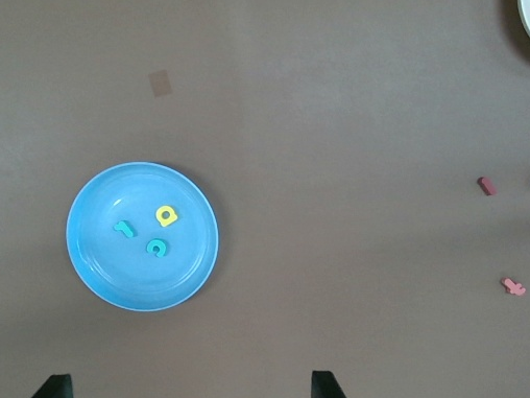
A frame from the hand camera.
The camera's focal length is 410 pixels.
The approach depth from the fingertips to the blue plate at (144, 260) is about 38 centimetres.
With respect to the gripper tips, the lateral displacement of the blue plate at (144, 260) is 9 centimetres left.
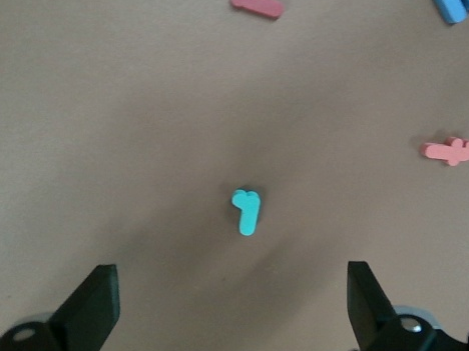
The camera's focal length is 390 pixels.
The approach depth from the fingertips to the short pink foam bar at (244, 0) is about 5 centimetres.
